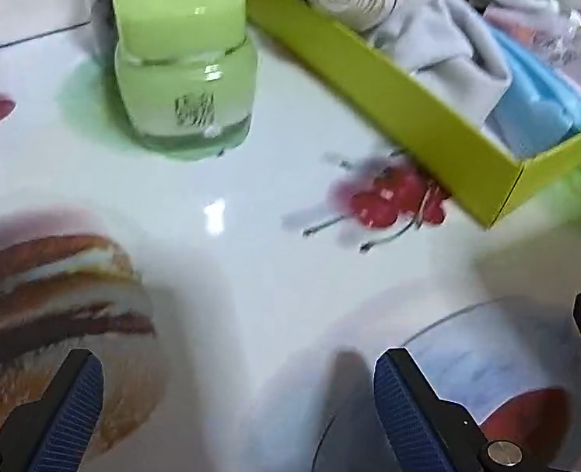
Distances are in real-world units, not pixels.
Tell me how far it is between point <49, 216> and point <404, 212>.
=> Roughly 13.0cm
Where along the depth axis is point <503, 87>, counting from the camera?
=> Roughly 16.8cm
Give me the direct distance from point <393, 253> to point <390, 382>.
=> Roughly 6.2cm
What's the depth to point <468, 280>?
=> Roughly 15.7cm
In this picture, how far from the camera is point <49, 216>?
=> Roughly 15.9cm
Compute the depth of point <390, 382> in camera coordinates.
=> Roughly 10.7cm
